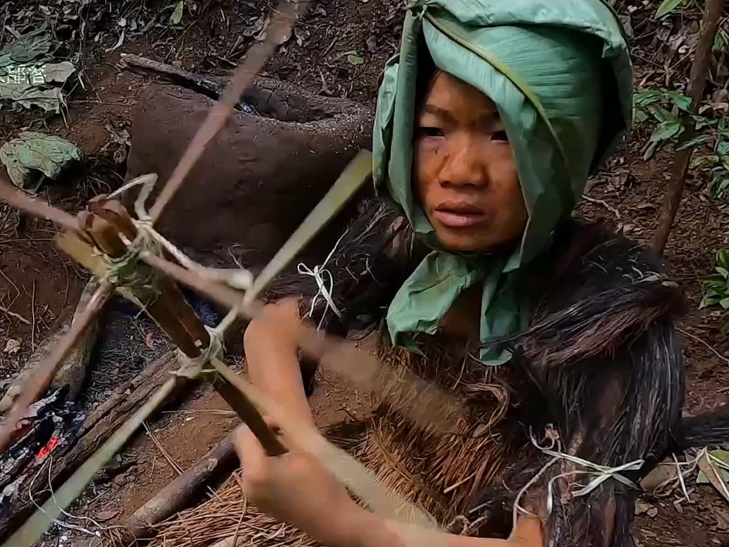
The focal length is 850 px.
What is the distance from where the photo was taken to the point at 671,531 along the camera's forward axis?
1.56 m

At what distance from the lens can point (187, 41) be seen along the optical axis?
2.96m

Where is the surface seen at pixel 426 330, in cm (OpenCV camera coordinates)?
(7, 7, 103)

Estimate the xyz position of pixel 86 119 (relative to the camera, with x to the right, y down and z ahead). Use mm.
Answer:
(-897, -498, 2741)

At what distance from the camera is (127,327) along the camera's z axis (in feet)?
7.48

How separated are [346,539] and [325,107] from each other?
4.86 feet

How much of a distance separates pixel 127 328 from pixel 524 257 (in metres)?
1.57

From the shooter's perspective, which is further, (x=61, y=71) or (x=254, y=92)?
(x=61, y=71)

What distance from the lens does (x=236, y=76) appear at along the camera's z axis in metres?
0.72

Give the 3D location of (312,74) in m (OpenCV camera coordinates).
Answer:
(-0.17, -0.65, 2.80)

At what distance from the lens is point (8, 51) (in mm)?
2932

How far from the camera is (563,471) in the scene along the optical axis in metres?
0.93

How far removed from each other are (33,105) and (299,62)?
89 centimetres

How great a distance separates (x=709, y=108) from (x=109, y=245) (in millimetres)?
1829

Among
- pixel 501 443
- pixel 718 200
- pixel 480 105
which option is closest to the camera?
pixel 480 105

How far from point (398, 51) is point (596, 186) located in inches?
49.1

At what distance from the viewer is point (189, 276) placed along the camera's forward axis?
64cm

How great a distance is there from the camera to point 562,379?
37.4 inches

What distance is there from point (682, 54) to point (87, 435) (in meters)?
1.73

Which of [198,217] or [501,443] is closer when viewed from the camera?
[501,443]

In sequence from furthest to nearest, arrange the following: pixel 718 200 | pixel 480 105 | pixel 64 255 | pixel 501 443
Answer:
pixel 64 255 → pixel 718 200 → pixel 501 443 → pixel 480 105

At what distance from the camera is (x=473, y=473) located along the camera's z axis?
43.3 inches

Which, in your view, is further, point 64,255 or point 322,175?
point 64,255
